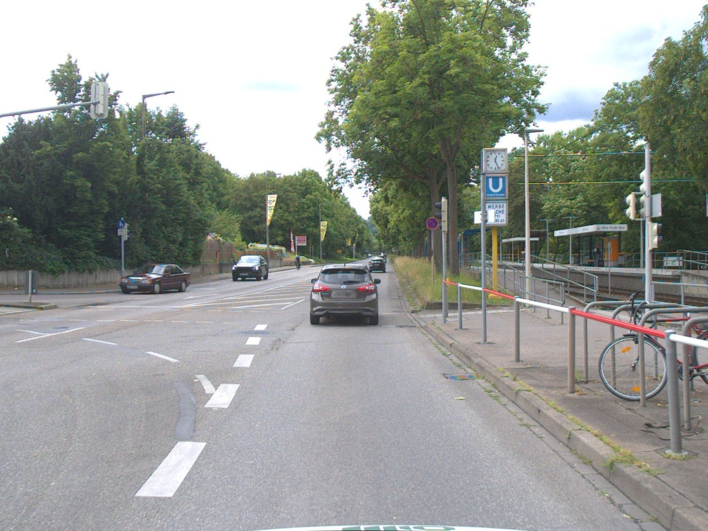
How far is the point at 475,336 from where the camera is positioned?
14317 millimetres

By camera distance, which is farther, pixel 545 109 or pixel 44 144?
pixel 44 144

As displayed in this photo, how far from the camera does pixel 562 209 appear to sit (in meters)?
77.0

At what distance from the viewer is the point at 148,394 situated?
8617mm

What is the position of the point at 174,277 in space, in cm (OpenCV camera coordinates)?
(-854, 54, 3411)

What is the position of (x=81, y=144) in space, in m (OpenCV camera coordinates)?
(-13.80, -5.85, 36.31)

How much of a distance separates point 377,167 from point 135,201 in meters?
14.1

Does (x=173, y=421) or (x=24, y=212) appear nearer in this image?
(x=173, y=421)

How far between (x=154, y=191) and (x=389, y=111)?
75.1 ft

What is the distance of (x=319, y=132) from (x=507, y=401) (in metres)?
25.7

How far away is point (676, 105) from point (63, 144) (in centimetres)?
3135

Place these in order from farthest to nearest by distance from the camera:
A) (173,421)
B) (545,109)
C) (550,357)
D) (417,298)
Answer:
(417,298), (545,109), (550,357), (173,421)

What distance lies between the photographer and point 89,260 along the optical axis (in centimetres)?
3583

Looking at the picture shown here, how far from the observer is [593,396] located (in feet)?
24.9

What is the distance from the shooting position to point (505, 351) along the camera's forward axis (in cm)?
1175

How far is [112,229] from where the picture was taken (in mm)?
38253

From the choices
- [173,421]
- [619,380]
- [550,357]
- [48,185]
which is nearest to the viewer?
[173,421]

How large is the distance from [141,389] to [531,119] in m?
18.2

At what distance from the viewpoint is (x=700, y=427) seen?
601cm

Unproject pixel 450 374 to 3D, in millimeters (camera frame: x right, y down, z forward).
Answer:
(1418, 1520, 10473)

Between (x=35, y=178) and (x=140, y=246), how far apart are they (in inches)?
414

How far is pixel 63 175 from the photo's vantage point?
113 ft

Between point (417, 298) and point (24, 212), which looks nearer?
point (417, 298)
